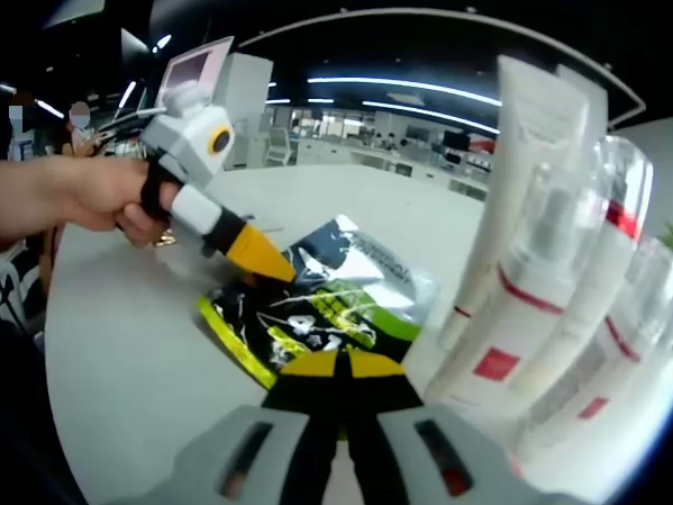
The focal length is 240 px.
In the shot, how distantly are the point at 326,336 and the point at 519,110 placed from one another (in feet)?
0.54

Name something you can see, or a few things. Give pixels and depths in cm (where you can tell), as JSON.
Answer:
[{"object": "white counter", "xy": [127, 364]}, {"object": "green-black sachet", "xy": [318, 319], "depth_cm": 14.5}]

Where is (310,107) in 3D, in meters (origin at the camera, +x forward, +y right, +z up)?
(4.430, -0.571, 3.145)

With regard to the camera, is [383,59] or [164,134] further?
[383,59]

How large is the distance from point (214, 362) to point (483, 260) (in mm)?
155

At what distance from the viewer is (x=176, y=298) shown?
144 mm

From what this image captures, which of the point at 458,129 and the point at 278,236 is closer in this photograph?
the point at 278,236

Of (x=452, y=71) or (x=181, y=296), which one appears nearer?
(x=181, y=296)

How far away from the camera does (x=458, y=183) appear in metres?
2.15

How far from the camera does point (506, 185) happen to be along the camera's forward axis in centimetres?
9.0

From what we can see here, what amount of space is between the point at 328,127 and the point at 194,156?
198.46 inches

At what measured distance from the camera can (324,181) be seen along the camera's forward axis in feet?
1.91

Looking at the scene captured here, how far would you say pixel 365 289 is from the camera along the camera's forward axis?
0.555ft

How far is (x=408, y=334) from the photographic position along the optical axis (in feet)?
0.47

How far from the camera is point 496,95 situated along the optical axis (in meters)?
2.72

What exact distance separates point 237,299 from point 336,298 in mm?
67

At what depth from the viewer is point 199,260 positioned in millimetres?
193

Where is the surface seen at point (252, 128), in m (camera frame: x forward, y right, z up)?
(3.561, -1.486, 2.163)
